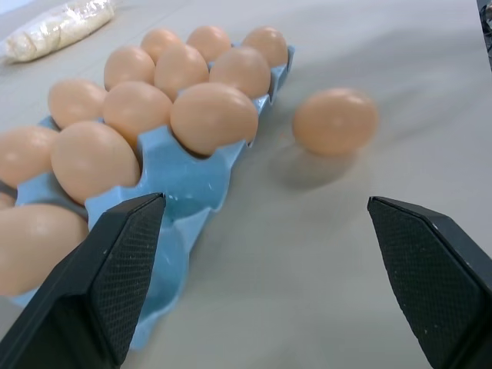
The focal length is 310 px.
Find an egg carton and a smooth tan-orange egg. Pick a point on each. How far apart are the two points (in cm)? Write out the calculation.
Egg carton: pixel (194, 184), depth ≈ 16.4 cm
Smooth tan-orange egg: pixel (93, 159), depth ≈ 14.6 cm
Difference in the image plane ≈ 4.8 cm
Depth difference = 16.4 - 14.6 = 1.8 cm
Total distance = √(difference in the image plane² + depth difference²) = √(4.8² + 1.8²) = 5.1 cm
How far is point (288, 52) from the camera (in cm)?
23.2
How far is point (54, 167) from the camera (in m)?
0.149
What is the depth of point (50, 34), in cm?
40.0
